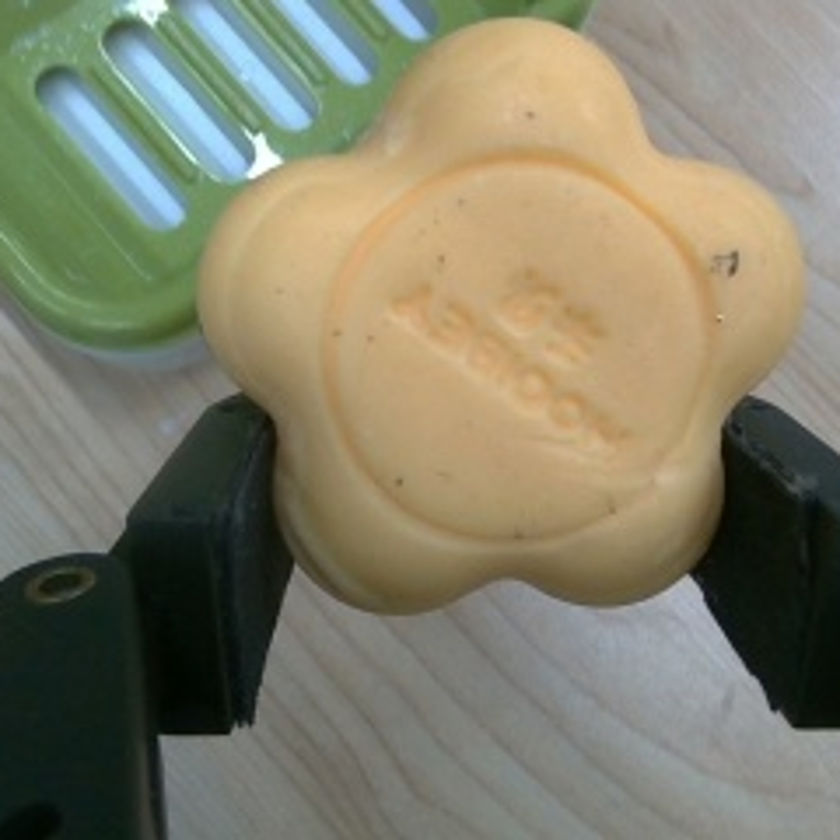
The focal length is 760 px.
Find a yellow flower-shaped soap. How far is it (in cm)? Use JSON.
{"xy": [502, 288], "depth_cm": 6.6}
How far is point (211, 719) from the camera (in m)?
0.070
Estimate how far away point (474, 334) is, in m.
0.067
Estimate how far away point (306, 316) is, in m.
0.068
